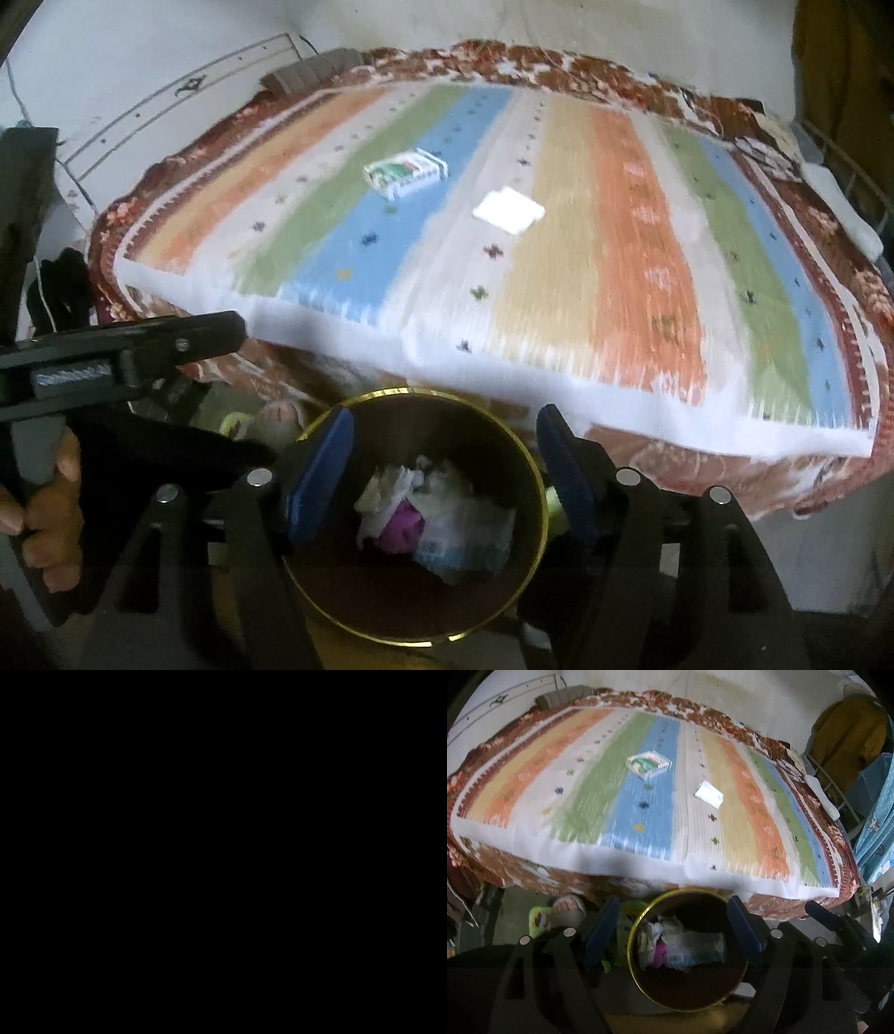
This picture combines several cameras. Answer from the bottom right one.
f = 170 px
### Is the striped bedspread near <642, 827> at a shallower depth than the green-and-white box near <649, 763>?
yes

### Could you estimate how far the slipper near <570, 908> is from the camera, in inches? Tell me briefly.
From the viewpoint of this photo, the slipper near <570, 908> is 16.7 in away.

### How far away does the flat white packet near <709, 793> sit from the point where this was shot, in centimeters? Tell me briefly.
From the lens, the flat white packet near <709, 793> is about 38.3 cm away.

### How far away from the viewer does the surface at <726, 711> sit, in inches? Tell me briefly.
Seen from the camera, the surface at <726, 711> lies at a depth of 34.7 in.

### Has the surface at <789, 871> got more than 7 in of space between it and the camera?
yes

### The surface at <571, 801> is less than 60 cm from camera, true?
yes

